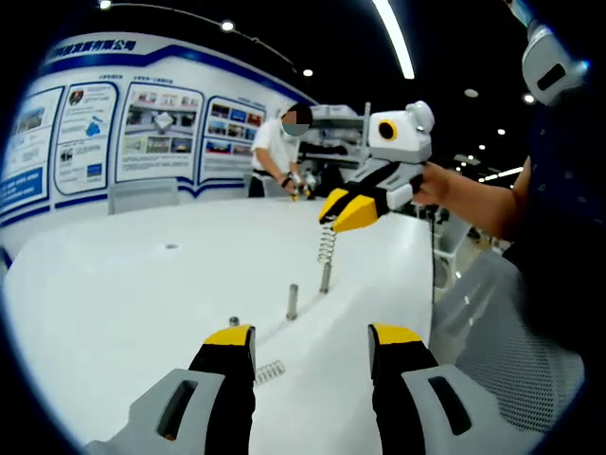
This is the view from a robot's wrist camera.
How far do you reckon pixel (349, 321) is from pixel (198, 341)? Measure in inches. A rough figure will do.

9 in

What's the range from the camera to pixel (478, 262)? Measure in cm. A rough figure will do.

27 cm

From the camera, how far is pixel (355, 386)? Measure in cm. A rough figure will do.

18 cm

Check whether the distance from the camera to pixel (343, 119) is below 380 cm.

Yes

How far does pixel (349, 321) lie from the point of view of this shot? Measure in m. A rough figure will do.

0.29 m

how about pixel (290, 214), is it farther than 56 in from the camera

No

